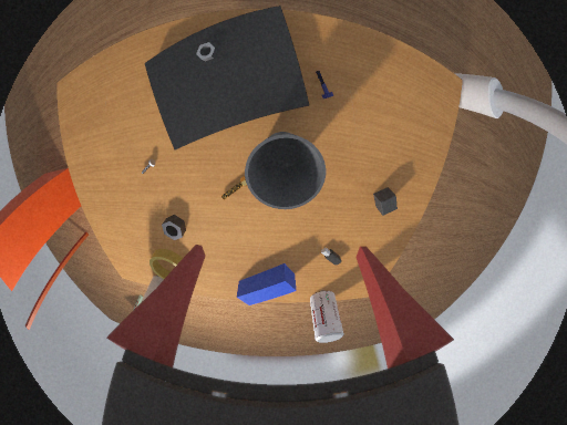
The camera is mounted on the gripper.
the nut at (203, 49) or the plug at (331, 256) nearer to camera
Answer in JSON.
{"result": "nut"}
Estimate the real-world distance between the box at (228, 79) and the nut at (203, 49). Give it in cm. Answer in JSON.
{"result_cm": 5.1}
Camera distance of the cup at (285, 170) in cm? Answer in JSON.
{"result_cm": 24.3}
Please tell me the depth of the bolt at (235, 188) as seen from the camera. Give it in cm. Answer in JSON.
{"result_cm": 25.9}
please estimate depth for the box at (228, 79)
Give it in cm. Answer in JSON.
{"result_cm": 16.4}
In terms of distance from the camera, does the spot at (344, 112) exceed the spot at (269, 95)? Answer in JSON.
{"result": true}
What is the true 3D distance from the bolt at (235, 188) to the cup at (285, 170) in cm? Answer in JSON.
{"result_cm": 7.6}
